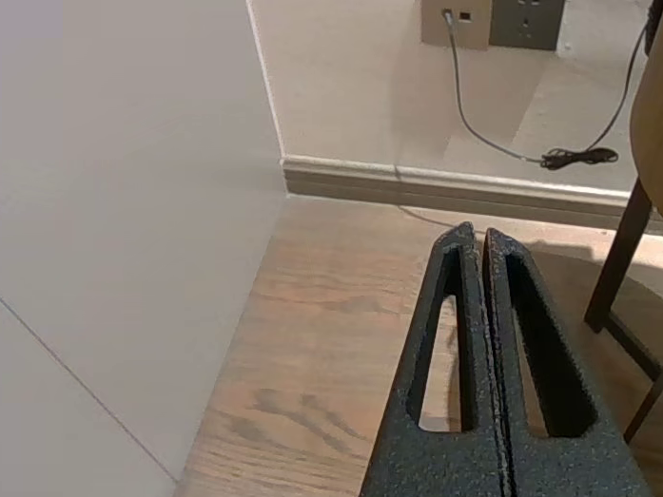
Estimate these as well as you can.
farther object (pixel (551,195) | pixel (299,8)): Pixel (551,195).
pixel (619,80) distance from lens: 0.76 m.
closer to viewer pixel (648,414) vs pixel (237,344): Pixel (648,414).
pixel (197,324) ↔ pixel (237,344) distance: 0.12 m.
